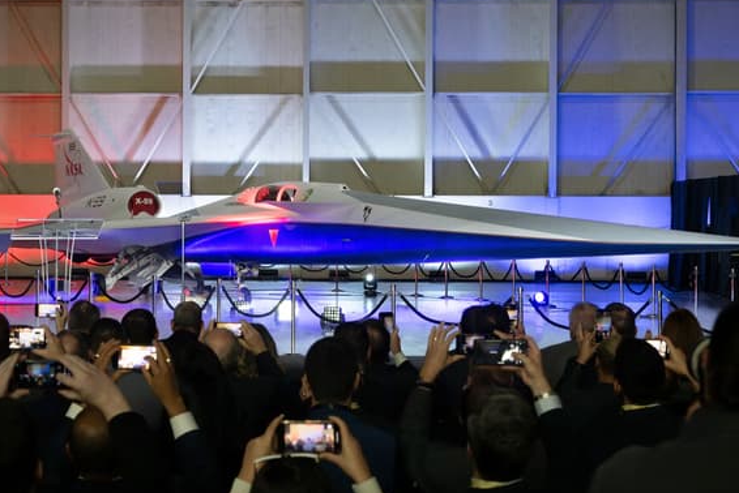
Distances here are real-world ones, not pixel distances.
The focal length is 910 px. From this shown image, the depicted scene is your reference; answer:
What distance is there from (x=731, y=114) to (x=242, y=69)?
12705mm

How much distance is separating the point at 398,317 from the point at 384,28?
11.2 m

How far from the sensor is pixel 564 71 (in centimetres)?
2331

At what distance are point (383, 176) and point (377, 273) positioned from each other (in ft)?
8.68

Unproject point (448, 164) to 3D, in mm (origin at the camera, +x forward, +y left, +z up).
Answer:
(23708, -2072, 2140)

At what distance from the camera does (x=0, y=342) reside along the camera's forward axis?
5.61 metres

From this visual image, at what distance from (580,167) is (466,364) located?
19018mm

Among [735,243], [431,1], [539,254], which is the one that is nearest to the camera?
[735,243]

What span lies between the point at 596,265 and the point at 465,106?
5.41 metres

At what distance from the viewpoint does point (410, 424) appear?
3.68 metres

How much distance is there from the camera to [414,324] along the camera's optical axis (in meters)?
13.4

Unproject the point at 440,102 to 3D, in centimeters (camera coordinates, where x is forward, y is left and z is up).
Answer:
(2346, -185, 375)

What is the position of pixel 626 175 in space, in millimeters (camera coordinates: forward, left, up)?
(23487, -6670, 1850)

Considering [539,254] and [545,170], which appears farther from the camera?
[545,170]

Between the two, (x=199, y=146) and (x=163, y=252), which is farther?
(x=199, y=146)

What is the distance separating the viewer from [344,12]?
23.5 m

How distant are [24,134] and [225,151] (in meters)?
5.44

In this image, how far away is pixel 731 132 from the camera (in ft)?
75.7

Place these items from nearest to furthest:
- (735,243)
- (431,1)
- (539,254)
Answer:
(735,243) < (539,254) < (431,1)

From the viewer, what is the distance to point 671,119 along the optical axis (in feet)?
76.0

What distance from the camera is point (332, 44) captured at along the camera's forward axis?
927 inches

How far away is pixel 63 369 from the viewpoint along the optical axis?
14.5ft

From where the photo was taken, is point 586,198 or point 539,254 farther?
point 586,198
